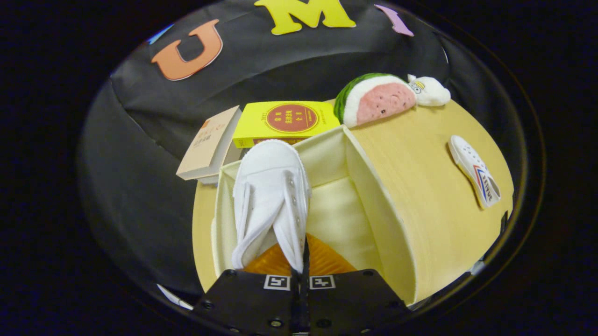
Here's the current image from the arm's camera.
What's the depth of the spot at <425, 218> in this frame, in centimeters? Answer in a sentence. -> Along the camera's viewing axis, the spot at <425, 218> is 19.9 cm out.
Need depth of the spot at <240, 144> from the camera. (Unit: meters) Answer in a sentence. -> The spot at <240, 144> appears at a camera distance of 0.342 m.
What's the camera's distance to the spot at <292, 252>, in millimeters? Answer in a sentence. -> In camera coordinates, the spot at <292, 252> has a depth of 94 mm.
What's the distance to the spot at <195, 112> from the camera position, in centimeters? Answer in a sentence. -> The spot at <195, 112> is at a depth of 48.6 cm.
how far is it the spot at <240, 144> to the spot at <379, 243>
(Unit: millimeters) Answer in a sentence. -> A straight line from the spot at <240, 144> to the spot at <379, 243> would be 374 mm long.
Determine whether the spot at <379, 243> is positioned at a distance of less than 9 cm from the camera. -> no
